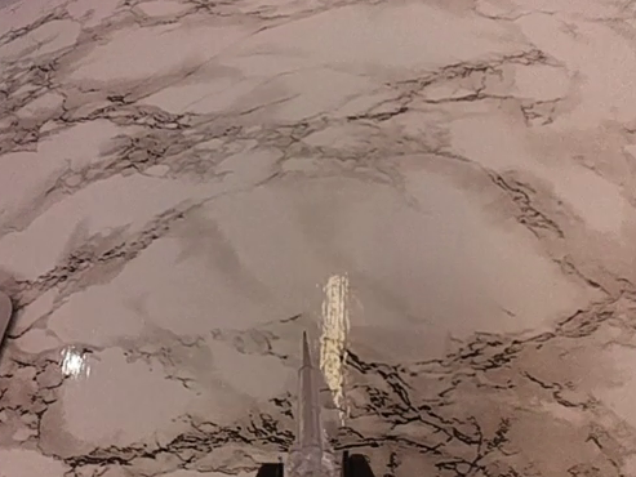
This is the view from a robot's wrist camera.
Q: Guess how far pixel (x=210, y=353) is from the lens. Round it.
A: 17 cm
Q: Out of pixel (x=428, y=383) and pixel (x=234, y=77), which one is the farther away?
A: pixel (x=234, y=77)
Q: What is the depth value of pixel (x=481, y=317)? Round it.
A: 16 cm
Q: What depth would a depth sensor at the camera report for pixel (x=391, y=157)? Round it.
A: 20 cm
